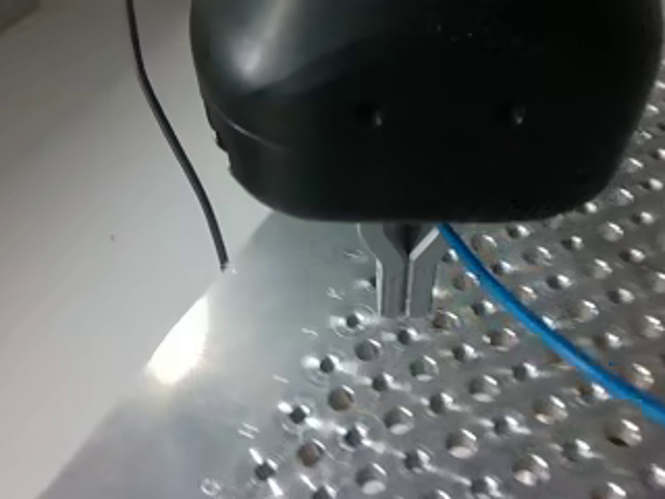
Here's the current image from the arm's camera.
larger camera distance the point at x=518, y=233 or the point at x=335, y=383: point at x=518, y=233
depth reading for the point at x=140, y=460 (centimeters): 19.9
the point at x=252, y=400 z-depth (centimeters): 20.7
direct distance the point at x=518, y=233–the point at x=312, y=366 (centimeters): 9.4
farther item, the point at x=88, y=156 vs the point at x=312, y=366: point at x=88, y=156
